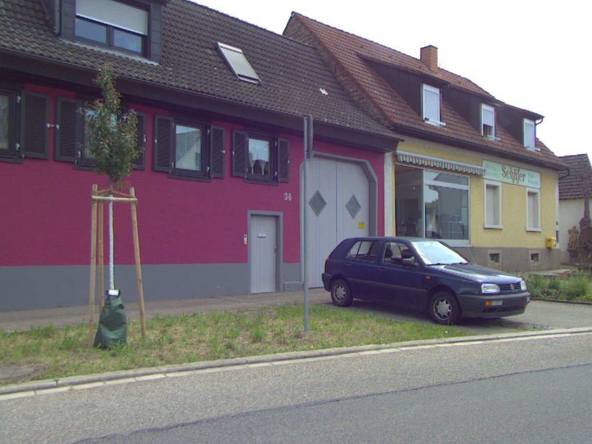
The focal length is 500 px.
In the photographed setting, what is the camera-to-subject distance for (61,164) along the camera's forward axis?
9.56 metres

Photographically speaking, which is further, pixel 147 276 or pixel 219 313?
pixel 147 276

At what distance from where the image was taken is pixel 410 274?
9015 mm

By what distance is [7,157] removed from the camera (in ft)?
29.3

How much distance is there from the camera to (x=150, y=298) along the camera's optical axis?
33.3 feet

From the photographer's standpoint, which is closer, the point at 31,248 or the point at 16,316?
the point at 16,316

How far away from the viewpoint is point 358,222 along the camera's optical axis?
1573 centimetres

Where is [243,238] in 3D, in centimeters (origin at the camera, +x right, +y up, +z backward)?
(-132, -39, -1245)

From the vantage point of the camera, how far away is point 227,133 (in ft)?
40.0

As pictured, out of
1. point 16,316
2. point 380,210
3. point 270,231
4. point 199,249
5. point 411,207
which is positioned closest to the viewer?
point 16,316

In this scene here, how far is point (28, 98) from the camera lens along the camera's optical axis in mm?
9112

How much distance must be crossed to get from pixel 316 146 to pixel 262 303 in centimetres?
585

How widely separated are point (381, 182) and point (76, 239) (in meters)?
9.69

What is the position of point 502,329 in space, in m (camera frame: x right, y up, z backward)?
(3.09, -1.56, -7.67)

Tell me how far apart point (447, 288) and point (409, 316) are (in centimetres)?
76

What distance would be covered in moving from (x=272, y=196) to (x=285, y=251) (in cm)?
145

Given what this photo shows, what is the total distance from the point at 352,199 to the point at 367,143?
66.9 inches

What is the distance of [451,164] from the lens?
729 inches

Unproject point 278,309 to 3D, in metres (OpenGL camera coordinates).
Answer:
(-0.32, -1.52, -9.03)

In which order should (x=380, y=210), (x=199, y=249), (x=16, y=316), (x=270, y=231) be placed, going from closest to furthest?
(x=16, y=316) < (x=199, y=249) < (x=270, y=231) < (x=380, y=210)

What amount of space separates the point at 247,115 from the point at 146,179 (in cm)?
310

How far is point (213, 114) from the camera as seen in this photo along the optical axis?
1187 cm
